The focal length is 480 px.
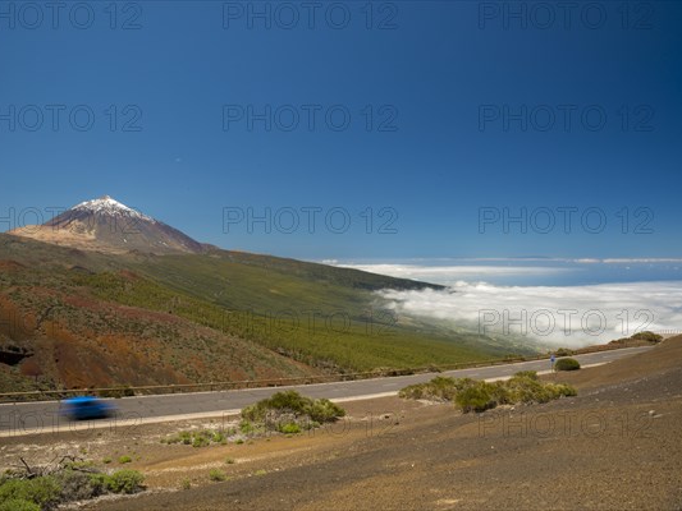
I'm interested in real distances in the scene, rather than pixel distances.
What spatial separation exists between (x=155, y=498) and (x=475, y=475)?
687cm

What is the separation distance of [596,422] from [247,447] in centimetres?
1173

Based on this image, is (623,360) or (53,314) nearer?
(623,360)

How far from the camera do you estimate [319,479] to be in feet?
33.6

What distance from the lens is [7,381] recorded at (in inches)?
1146

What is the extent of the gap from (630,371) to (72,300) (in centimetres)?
4418

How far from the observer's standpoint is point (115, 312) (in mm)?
45603

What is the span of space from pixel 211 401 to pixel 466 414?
16.9 m

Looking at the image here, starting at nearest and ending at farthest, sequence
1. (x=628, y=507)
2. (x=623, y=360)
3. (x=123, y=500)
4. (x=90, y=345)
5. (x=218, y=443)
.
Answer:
(x=628, y=507), (x=123, y=500), (x=218, y=443), (x=623, y=360), (x=90, y=345)

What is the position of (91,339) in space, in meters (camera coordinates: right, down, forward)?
(-20.20, 6.80, 38.96)

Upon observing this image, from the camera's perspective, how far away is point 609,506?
6.60 meters

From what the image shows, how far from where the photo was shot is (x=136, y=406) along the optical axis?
26496mm

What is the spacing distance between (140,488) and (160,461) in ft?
14.2

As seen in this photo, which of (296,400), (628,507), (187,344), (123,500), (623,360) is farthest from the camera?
(187,344)

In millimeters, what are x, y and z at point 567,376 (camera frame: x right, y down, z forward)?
(16138, 8627, 33759)

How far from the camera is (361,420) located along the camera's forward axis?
23141 millimetres

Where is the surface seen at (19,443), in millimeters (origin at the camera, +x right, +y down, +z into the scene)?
(-11938, 7026, 17928)

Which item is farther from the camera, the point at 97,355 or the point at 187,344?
the point at 187,344

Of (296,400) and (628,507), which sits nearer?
(628,507)

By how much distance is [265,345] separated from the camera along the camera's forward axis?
2536 inches

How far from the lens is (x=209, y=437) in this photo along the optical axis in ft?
63.6

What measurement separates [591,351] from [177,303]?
5654 cm

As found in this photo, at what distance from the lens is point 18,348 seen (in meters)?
32.8
